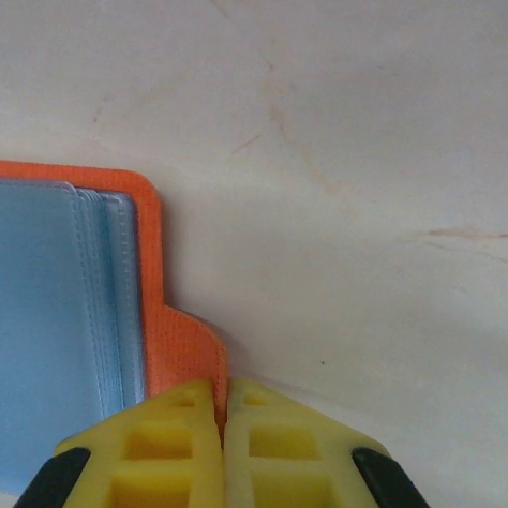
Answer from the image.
### What is the lateral distance, with direction, from the gripper tips to the small orange-red fold-over card holder near x=13, y=315?
A) left: 2.0 in
B) right: 2.0 in
A) left: 2.0 in

### How far ahead along the tool axis is the small orange-red fold-over card holder near x=13, y=315 from the TCP?
A) 0.7 in
B) 1.3 in
A) 0.7 in

### Which vertical way does the arm shift, in its camera's picture, to aim straight at the small orange-red fold-over card holder near x=13, y=315?
A) down
B) up
B) up

